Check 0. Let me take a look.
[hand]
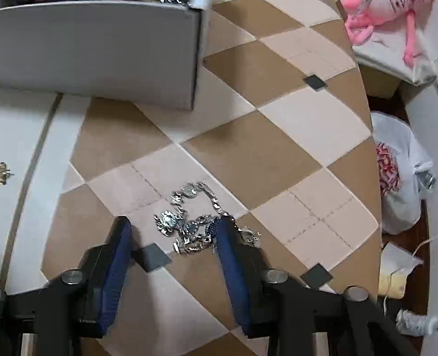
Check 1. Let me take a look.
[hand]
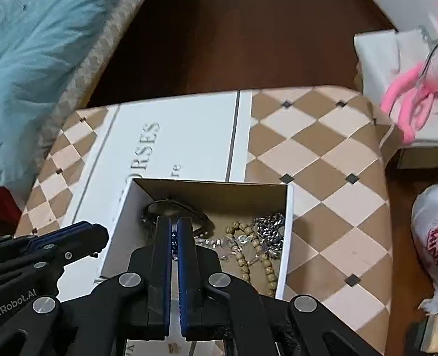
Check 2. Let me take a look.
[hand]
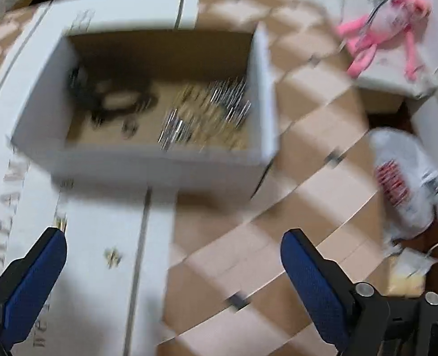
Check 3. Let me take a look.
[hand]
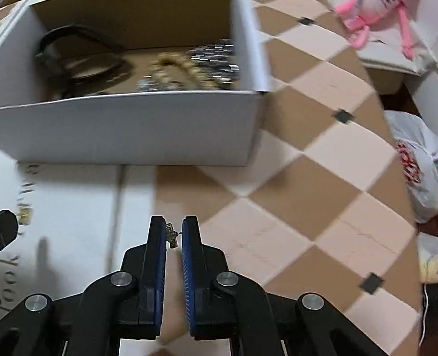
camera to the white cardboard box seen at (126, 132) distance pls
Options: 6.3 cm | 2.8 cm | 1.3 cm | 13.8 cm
13.8 cm

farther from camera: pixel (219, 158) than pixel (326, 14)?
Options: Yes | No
No

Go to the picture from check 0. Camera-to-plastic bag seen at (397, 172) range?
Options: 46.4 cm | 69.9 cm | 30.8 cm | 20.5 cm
46.4 cm

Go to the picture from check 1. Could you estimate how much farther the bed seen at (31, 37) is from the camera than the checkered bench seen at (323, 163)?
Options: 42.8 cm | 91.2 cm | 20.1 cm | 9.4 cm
20.1 cm

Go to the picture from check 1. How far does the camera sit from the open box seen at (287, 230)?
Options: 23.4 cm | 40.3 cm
23.4 cm

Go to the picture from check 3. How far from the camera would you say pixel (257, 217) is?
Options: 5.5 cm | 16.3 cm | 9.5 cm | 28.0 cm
16.3 cm

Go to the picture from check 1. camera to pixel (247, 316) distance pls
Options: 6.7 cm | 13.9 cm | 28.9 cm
6.7 cm

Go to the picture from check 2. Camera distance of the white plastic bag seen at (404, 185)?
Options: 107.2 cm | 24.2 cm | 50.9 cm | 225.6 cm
50.9 cm

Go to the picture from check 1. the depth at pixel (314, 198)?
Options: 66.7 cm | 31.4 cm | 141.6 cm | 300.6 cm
31.4 cm

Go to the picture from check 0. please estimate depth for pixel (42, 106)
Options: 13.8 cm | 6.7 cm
13.8 cm

